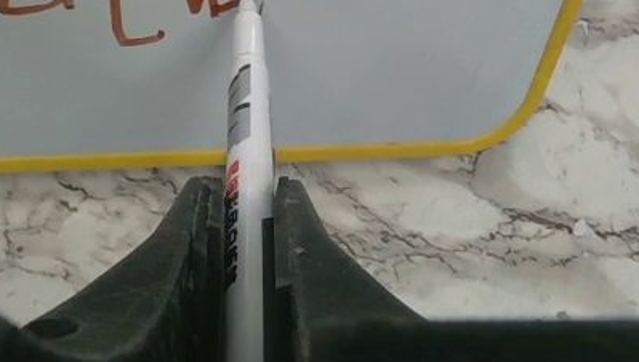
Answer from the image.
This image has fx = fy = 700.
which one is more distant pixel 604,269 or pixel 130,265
Seen from the camera, of pixel 604,269 and pixel 130,265 the further one is pixel 604,269.

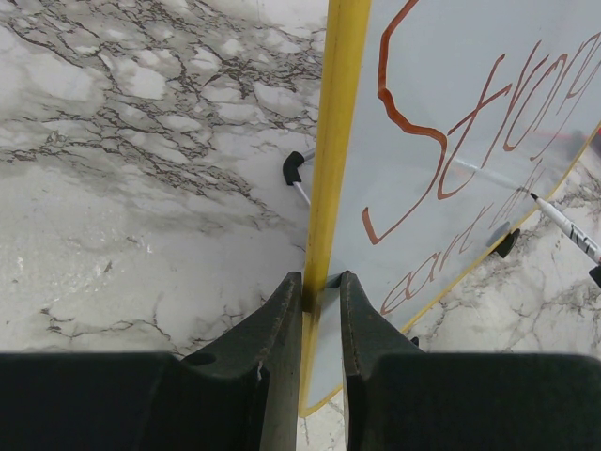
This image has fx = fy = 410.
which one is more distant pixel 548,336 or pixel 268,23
Seen from the camera, of pixel 548,336 and pixel 268,23 the further one is pixel 548,336.

